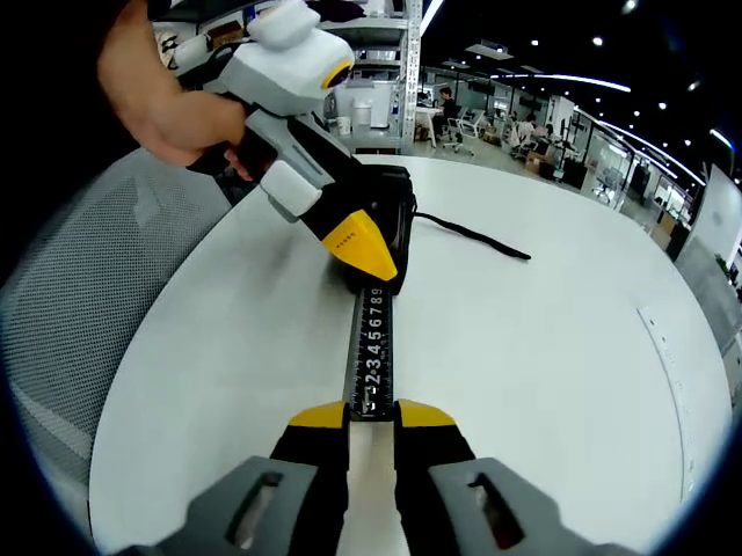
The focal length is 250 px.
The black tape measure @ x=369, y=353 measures 2.5 centimeters across.
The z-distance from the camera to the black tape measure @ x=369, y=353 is 14.2 centimeters.
